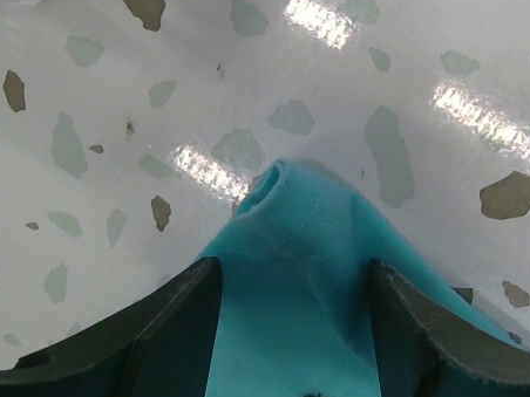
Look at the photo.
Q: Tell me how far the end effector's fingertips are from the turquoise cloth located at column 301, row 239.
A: 1.4 cm
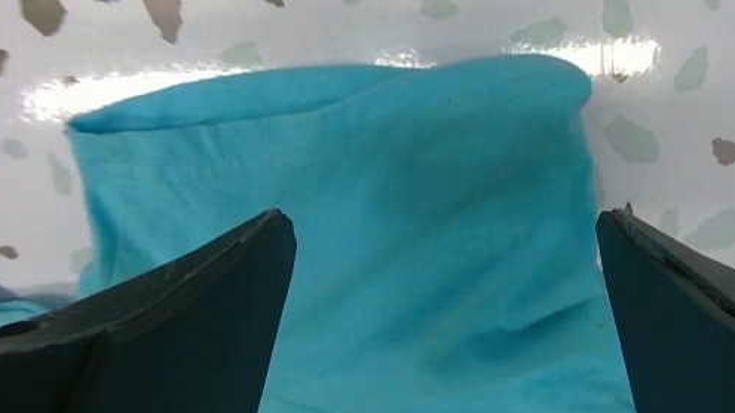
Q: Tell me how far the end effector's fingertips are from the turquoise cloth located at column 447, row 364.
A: 8.2 cm
